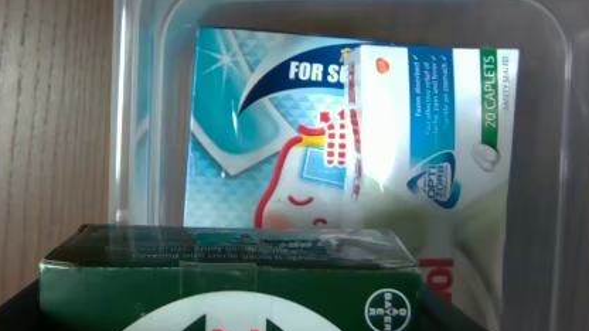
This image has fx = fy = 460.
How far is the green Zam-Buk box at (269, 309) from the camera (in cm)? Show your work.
True span ≈ 6.1 cm
Edge pixels: (41, 309), (416, 309)
Apparent span = 416 − 41 = 375 px
Distance from the camera = focal length × true span ÷ apparent span = 460 × 6.1 ÷ 375 = 7.5 cm
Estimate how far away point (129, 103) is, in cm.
19.2
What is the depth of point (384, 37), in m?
0.194
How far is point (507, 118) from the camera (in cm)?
14.3
